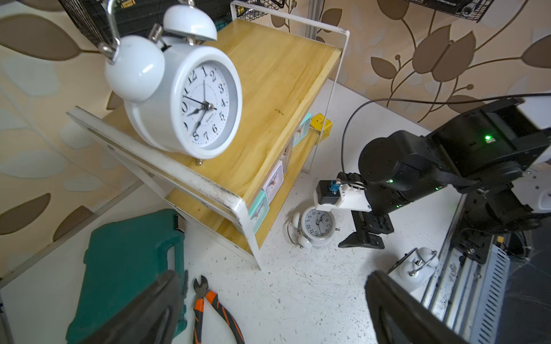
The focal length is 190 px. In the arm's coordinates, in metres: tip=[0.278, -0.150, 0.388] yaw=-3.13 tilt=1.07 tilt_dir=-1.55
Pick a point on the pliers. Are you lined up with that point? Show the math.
Pliers: at (203, 291)
Going straight down, the gripper lands at: (275, 303)
Error right in the picture ≈ -0.151 m
Error up in the picture ≈ 0.020 m
Picture right, in the arm's axes = (cos(yaw), sin(yaw)) = (cos(-3.13), sin(-3.13)) = (-1.000, -0.012)
Picture up, in the arm's axes = (-sin(yaw), cos(yaw)) = (0.012, -1.000)
Move = error right · picture right + error up · picture up = -0.151 · (-1.000, -0.012) + 0.020 · (0.012, -1.000) = (0.151, -0.018) m
Target = tip + move = (0.278, -0.150) + (0.151, -0.018) = (0.429, -0.168) m
Distance to move = √(0.151² + (-0.018)²) = 0.152 m
Lined up (within 0.02 m)? 0.152 ≥ 0.02, so no
